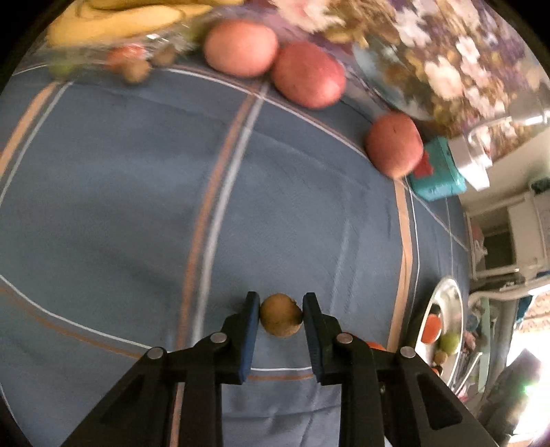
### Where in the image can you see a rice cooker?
not found

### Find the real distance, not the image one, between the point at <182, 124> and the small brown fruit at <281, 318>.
approximately 150 mm

